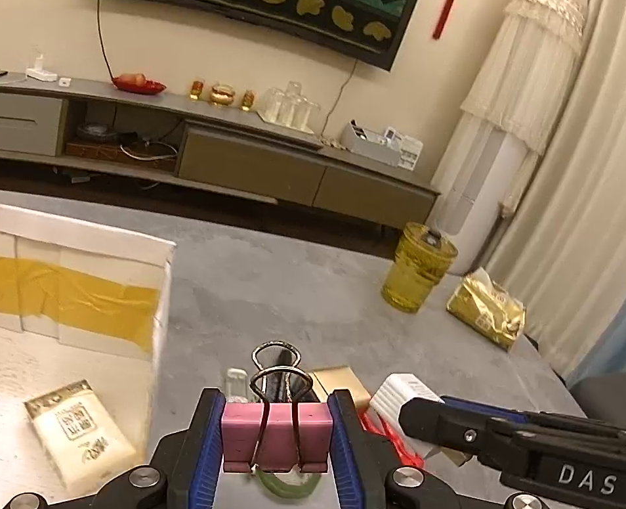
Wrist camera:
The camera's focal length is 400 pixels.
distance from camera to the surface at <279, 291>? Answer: 505 millimetres.
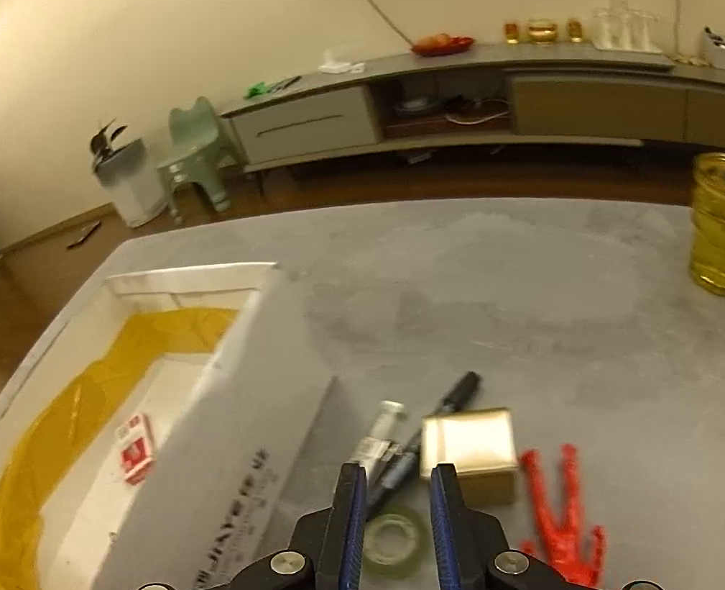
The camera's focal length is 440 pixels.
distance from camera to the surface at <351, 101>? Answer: 1486 millimetres.
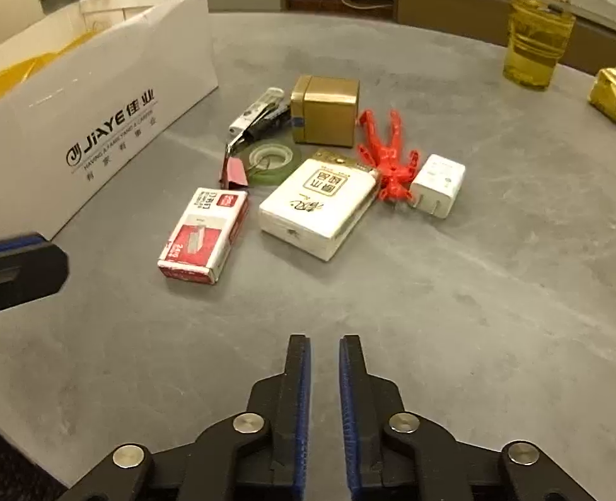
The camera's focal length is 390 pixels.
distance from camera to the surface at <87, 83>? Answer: 238 millimetres.
